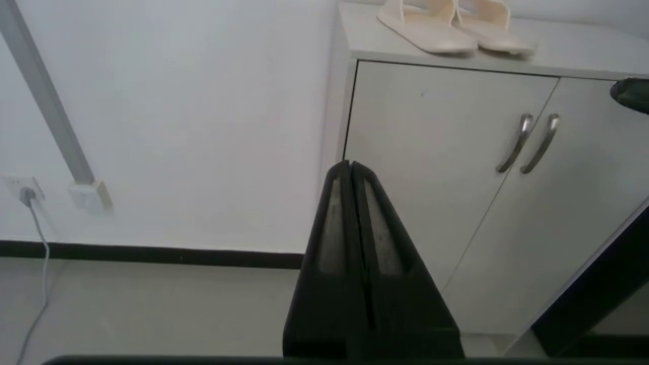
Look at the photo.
(1) If I'm looking through this camera, how far away is point [255, 286]?
1. 36in
2. 19in
3. 67in
Solution: 1.
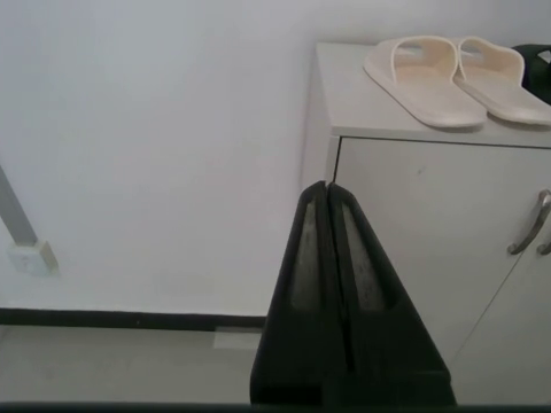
(2) If I'm looking through this camera, how far away is point [153, 194]?
1. 57in
2. 27in
3. 6in
4. 13in
Solution: 2.
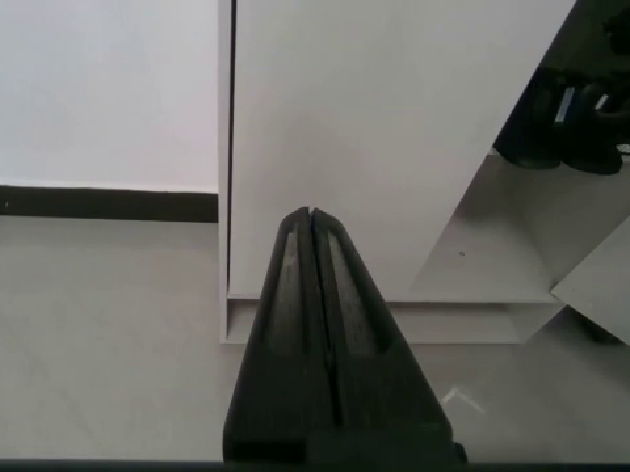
(3) If I'm looking through this camera, how far away is point [402, 291]?
1. 36in
2. 22in
Solution: 2.
